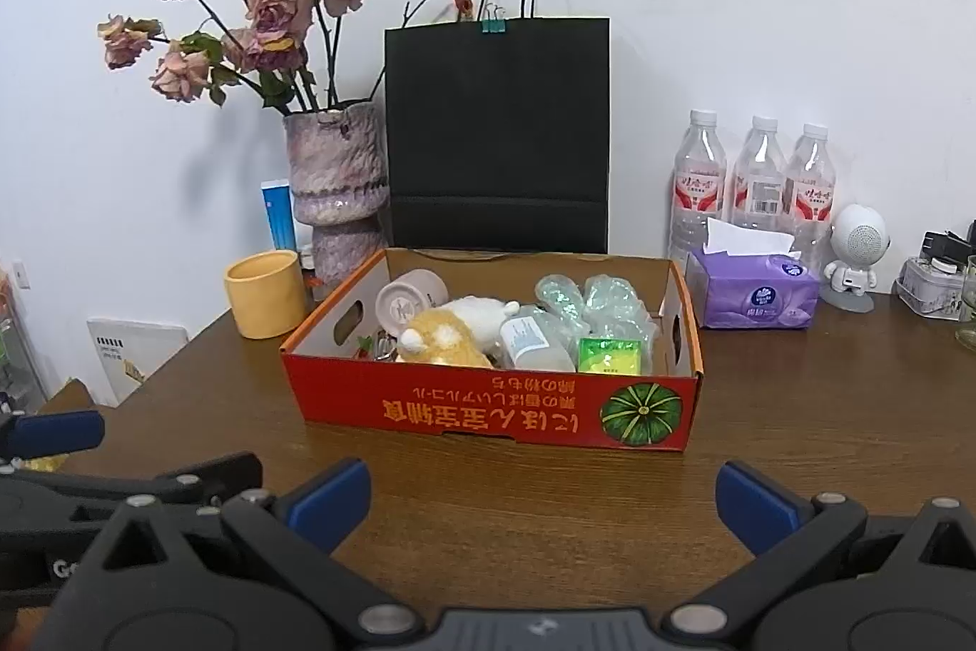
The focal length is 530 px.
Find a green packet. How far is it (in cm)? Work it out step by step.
Position in the image: (601, 356)
Endpoints: (578, 354), (641, 358)
Size in pixels = √((641 − 578)² + (358 − 354)²) = 63 px
Actual size ≈ 5.0 cm
Distance from the camera = focal length × actual size / size in pixels = 530 × 5.0 / 63 = 42.1 cm
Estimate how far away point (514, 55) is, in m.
0.51
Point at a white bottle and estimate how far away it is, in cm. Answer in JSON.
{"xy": [700, 163], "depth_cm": 59.7}
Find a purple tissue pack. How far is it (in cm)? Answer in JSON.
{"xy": [736, 291], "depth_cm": 54.5}
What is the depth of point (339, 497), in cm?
11.1
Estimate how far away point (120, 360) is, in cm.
101.5
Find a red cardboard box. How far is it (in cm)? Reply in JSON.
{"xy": [336, 382], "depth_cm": 40.2}
